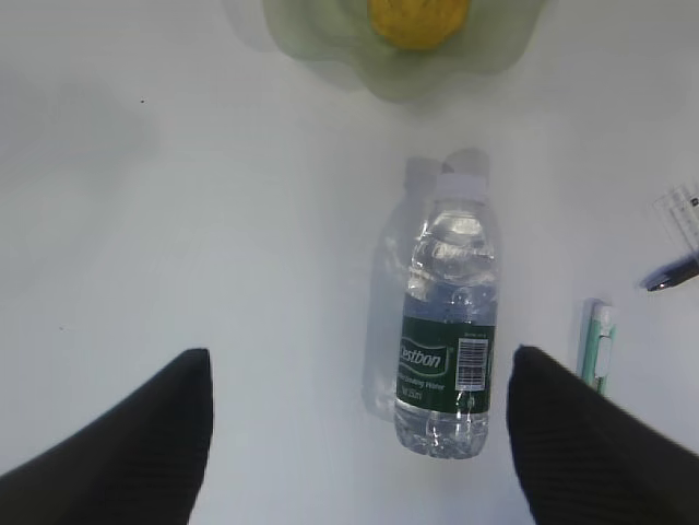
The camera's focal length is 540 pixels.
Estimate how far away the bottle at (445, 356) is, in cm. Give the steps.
Real size ≈ 17.4 cm
Edges: (438, 456), (460, 172)
Size in pixels = sqrt((460 - 438)^2 + (456 - 172)^2) = 285 px
Depth = focal length * real size / size in pixels = 540 * 17.4 / 285 = 33.0 cm
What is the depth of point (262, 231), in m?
0.37
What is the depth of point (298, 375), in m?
0.37
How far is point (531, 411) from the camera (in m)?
0.11
